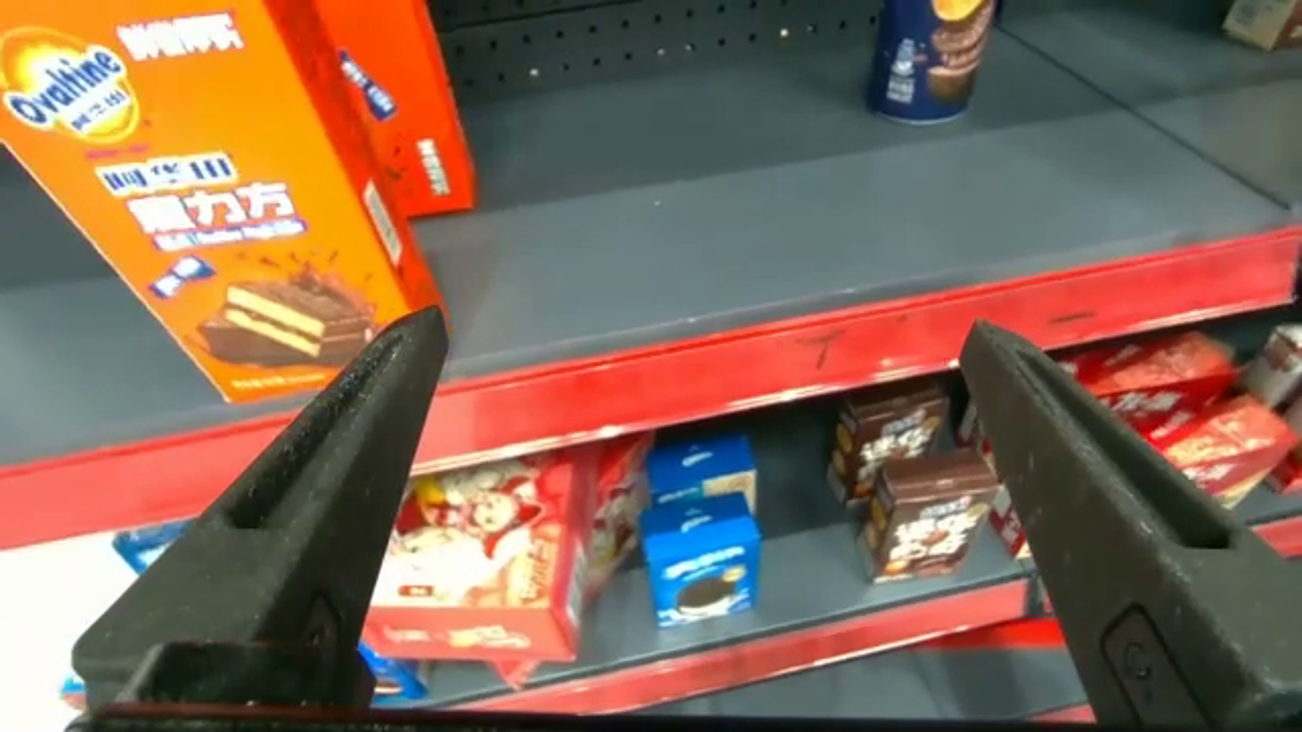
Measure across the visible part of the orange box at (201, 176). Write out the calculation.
True span ≈ 10.1 cm
Opposite edges: (78, 228), (352, 114)
Span in the image = sqrt((352 - 78)^2 + (228 - 114)^2) = 297 px
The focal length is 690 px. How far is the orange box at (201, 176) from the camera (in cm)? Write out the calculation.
Distance = focal length * true span / span in the image = 690 * 10.1 / 297 = 23.5 cm
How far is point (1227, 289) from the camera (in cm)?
35.8
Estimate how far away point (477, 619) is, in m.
0.438
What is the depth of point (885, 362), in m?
0.337
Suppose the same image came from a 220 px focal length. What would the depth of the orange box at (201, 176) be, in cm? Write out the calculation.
Distance = focal length * true span / span in the image = 220 * 10.1 / 297 = 7.5 cm
